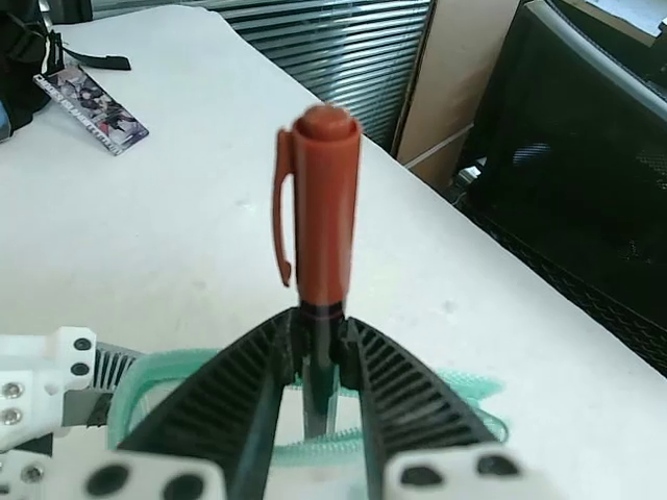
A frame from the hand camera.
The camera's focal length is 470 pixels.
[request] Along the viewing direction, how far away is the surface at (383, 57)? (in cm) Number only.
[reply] 122.7
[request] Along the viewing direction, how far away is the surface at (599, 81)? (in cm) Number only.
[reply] 46.8
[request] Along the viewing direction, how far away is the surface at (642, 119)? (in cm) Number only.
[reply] 45.4
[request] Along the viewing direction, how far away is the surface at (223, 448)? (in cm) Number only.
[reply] 8.3
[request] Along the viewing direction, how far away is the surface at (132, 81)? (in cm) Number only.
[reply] 57.4
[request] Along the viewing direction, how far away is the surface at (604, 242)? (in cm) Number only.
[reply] 62.0
